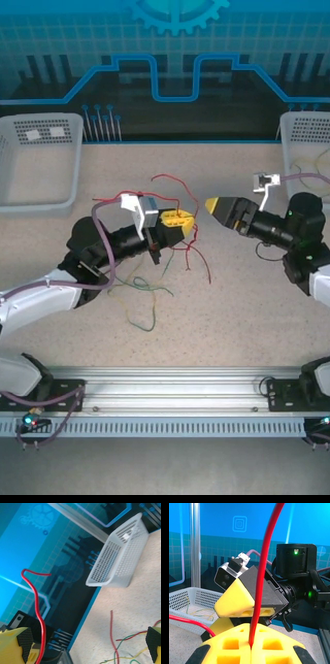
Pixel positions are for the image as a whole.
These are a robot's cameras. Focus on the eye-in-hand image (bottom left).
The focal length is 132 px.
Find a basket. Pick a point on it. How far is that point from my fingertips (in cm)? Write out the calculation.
Where the fingertips would meet: pixel (89, 633), depth ≈ 9.3 cm
Basket: pixel (113, 560), depth ≈ 75.9 cm
Ahead = object depth - fingertip depth = 75.9 - 9.3 = 66.6 cm
Right of the fingertips ≈ 15.2 cm
Down from the fingertips ≈ -17.7 cm
Total distance = sqrt(ahead^2 + right^2 + down^2) = sqrt(66.6^2 + 15.2^2 + (-17.7)^2) = 70.6 cm
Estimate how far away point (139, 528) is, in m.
0.542
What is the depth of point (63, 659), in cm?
73.2
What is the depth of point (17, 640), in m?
0.077
